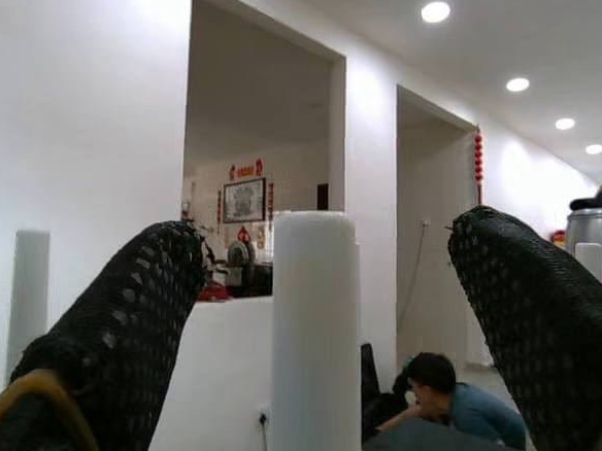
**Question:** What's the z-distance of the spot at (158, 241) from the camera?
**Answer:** 80mm

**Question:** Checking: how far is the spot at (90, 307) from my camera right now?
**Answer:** 63mm

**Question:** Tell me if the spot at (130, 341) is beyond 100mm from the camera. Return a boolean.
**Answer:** False

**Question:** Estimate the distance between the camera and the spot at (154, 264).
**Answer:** 76mm

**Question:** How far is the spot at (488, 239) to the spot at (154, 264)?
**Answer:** 64mm

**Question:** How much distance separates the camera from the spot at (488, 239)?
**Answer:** 83mm

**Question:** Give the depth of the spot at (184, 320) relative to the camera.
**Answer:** 85mm

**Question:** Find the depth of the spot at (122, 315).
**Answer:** 64mm

